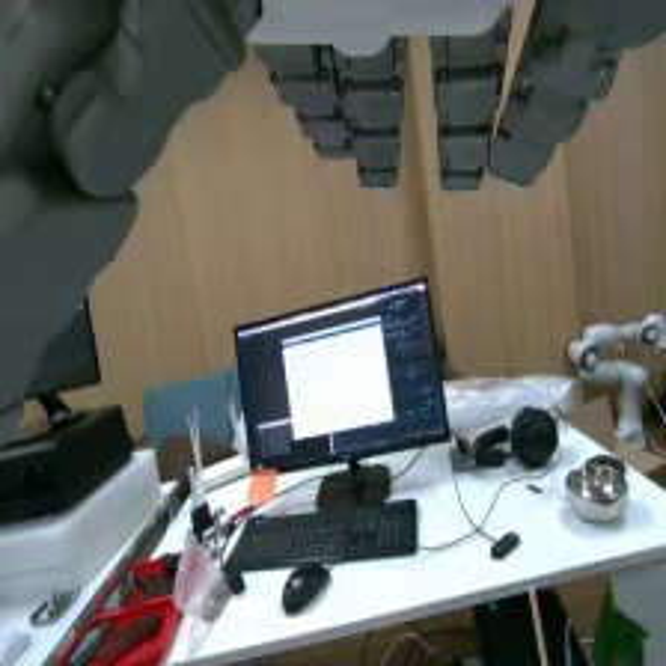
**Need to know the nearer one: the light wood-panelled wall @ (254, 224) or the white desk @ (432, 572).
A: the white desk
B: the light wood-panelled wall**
A

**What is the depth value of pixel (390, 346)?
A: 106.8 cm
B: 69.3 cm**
A

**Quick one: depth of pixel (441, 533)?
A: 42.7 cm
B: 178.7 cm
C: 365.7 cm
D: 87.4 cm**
D

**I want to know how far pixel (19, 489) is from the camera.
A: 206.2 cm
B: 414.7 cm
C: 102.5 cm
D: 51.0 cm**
C

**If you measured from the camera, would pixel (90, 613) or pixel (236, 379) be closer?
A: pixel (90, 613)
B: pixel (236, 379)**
A

